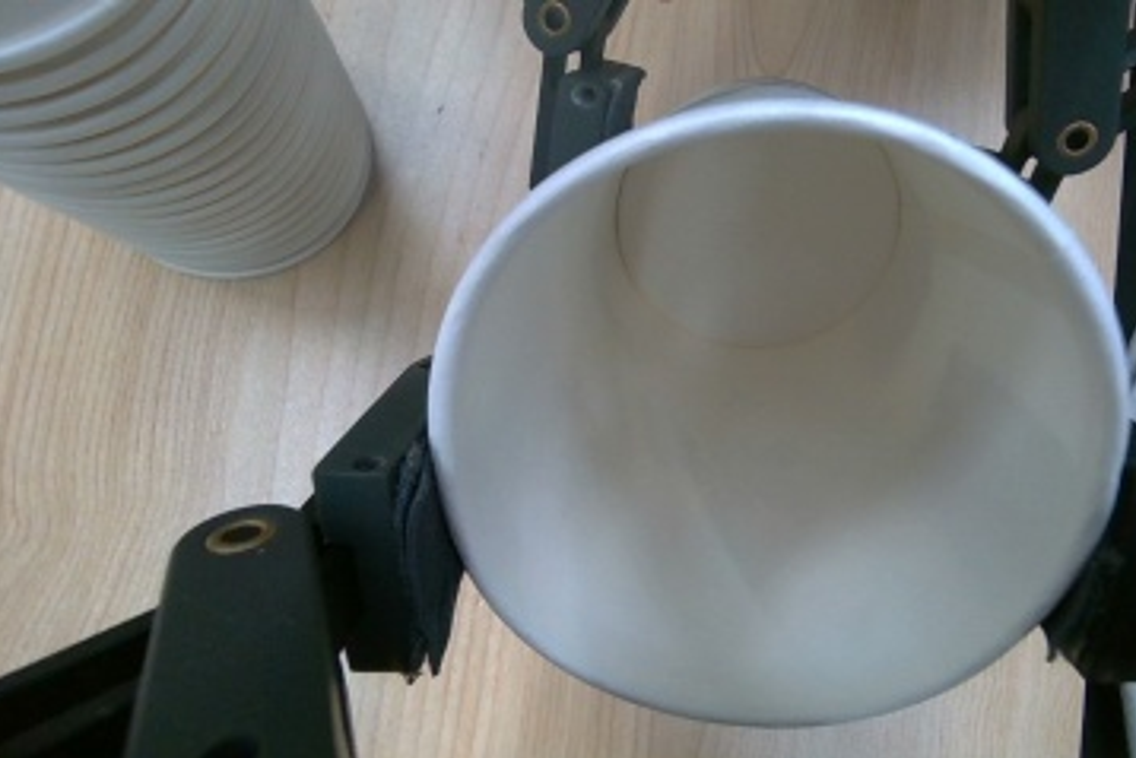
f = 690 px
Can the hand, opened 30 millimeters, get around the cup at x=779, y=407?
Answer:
nope
